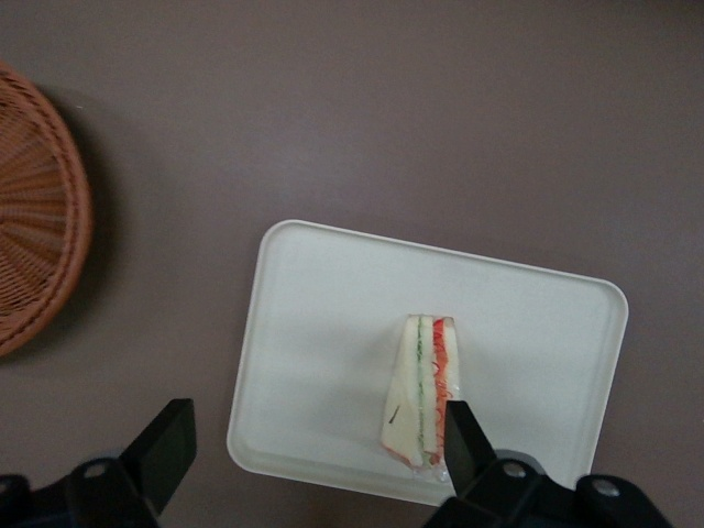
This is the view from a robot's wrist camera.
lateral move to align with the sandwich = 3.0 inches to the right
the sandwich approach depth from the fingertips = 9.1 inches
depth at the tray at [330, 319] = 17.2 inches
